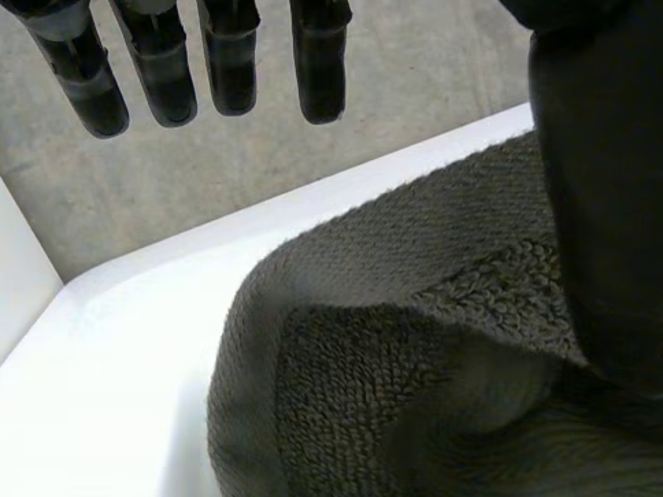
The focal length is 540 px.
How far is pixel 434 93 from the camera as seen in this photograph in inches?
26.42

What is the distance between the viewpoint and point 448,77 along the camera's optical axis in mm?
668

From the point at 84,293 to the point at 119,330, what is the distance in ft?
0.526

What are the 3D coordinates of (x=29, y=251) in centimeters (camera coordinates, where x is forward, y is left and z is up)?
(60.1, 33.9, -0.3)

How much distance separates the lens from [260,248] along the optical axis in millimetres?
503

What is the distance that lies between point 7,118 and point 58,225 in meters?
0.128

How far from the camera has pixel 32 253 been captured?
601 millimetres

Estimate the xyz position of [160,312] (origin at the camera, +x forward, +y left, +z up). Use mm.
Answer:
(441, 140, -53)

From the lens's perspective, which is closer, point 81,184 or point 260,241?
point 260,241

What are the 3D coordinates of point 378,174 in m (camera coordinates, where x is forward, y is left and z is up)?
(0.607, -0.053, 0.082)

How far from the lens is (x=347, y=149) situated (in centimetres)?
67.4

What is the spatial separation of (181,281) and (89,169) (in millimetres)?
233

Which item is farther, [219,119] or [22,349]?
[219,119]

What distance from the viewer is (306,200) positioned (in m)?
0.607

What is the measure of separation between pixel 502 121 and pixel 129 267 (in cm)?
46.7

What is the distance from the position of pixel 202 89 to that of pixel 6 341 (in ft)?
1.097

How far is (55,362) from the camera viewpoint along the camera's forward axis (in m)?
0.420

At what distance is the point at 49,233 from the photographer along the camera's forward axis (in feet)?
2.108

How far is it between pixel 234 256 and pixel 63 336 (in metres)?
0.165

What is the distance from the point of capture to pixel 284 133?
655mm

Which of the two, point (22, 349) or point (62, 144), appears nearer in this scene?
point (22, 349)
